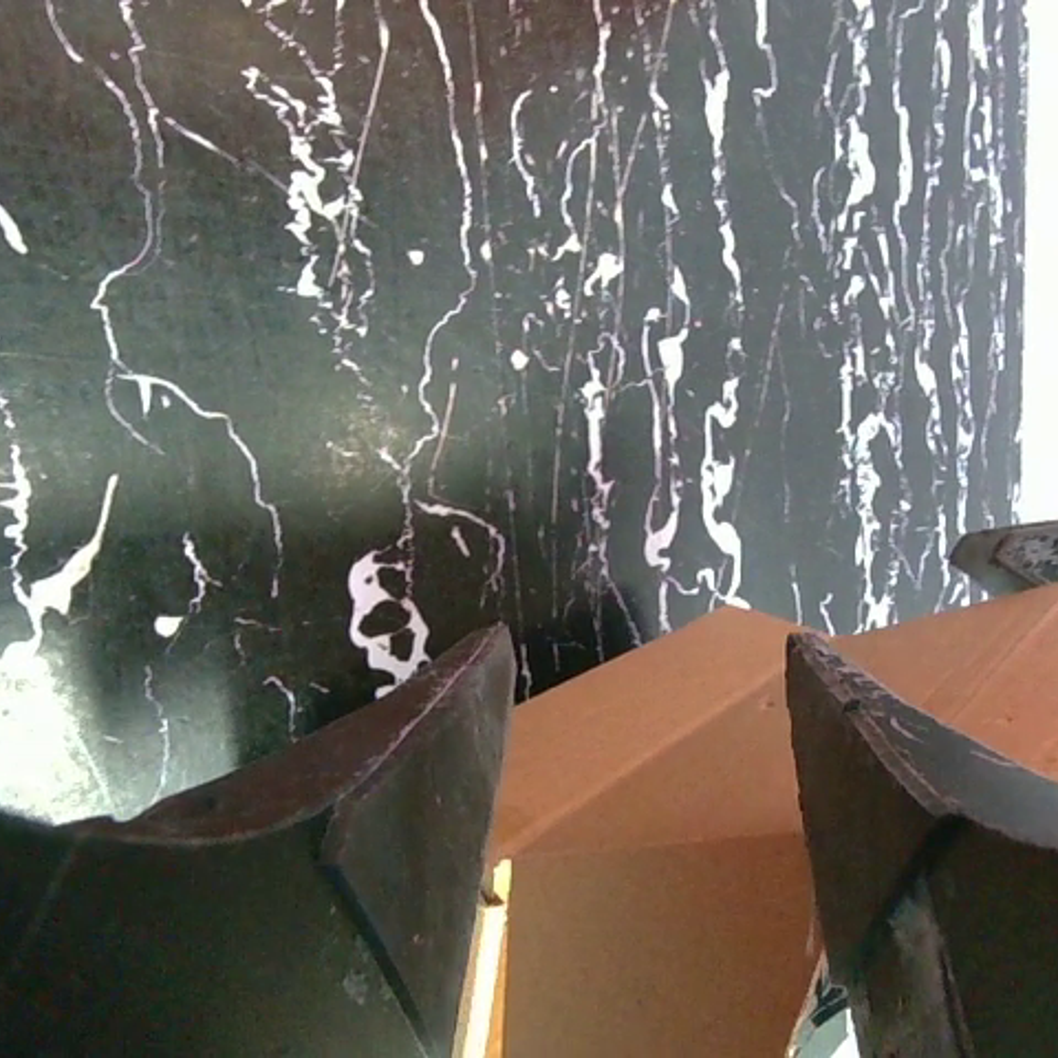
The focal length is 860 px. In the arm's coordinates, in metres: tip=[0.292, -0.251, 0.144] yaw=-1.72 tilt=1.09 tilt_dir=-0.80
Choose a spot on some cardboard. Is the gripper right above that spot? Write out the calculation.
Cardboard: pixel (660, 915)
Where the gripper would land: (278, 576)
Error right in the picture ≈ 0.007 m
Error up in the picture ≈ -0.052 m
Picture right, in the arm's axes = (cos(yaw), sin(yaw)) = (cos(-1.72), sin(-1.72)) = (-0.149, -0.989)
Picture up, in the arm's axes = (-sin(yaw), cos(yaw)) = (0.989, -0.149)
Move = error right · picture right + error up · picture up = 0.007 · (-0.149, -0.989) + (-0.052) · (0.989, -0.149) = (-0.052, 0.001) m
New position = tip + move = (0.292, -0.251) + (-0.052, 0.001) = (0.240, -0.250) m
Length of the move = √((-0.052)² + 0.001²) = 0.052 m
Lined up (within 0.02 m)? 0.052 ≥ 0.02, so no
